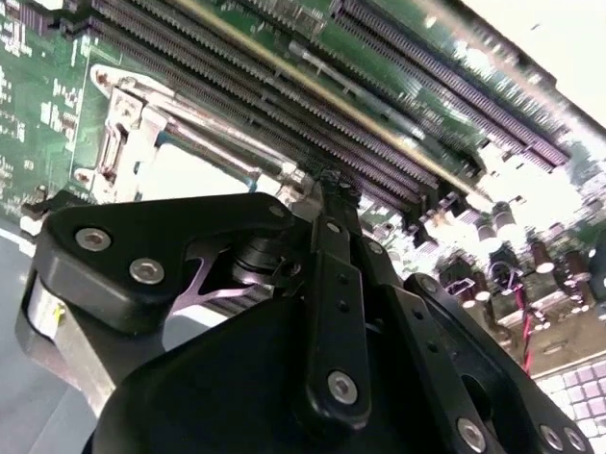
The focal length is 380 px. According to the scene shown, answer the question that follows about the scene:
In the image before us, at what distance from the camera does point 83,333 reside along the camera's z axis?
67mm

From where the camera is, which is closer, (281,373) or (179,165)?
(281,373)

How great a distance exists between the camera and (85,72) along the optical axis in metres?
0.138

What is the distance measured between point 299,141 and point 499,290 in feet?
0.396

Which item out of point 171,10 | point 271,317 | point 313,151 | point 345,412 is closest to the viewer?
point 345,412

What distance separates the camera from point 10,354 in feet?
0.578

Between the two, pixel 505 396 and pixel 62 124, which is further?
pixel 62 124

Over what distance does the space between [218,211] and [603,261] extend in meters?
0.155

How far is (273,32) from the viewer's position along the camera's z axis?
0.112 meters

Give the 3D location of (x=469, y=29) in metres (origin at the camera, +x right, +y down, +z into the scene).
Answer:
(0.048, -0.056, 0.107)

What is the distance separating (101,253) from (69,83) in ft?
0.348

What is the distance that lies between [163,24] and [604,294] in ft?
0.632

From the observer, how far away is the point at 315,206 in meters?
0.138

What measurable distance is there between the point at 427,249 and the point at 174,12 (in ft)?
0.390

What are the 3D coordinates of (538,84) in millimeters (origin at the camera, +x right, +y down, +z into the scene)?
(72, -44, 115)

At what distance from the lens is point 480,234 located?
0.514ft

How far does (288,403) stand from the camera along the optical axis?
0.063 meters

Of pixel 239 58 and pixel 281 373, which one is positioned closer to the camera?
pixel 281 373

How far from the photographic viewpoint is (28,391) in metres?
0.172

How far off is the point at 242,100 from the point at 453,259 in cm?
11.4

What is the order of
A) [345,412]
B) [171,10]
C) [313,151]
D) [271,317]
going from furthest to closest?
[313,151] > [171,10] > [271,317] > [345,412]

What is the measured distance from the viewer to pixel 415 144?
130mm

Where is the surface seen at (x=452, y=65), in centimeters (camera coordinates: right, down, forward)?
(4.4, -4.7, 11.1)
